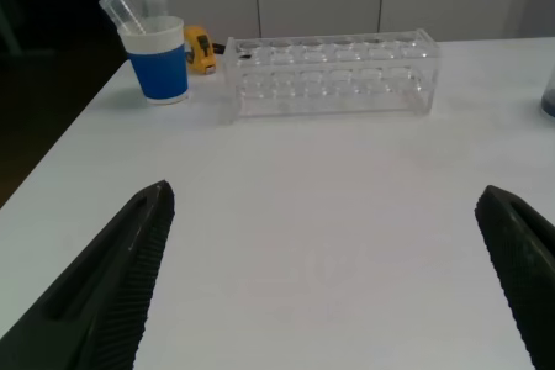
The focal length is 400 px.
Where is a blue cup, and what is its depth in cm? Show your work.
Pixel: (156, 49)
Edge pixels: (151, 19), (157, 103)
Apparent size = √((157 - 151)² + (103 - 19)²) = 84 px
True size ≈ 9.8 cm
Distance from the camera = focal length × true size / apparent size = 400 × 9.8 / 84 = 46.7 cm
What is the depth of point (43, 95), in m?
2.336
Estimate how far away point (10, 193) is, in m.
1.646
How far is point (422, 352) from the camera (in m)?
0.243
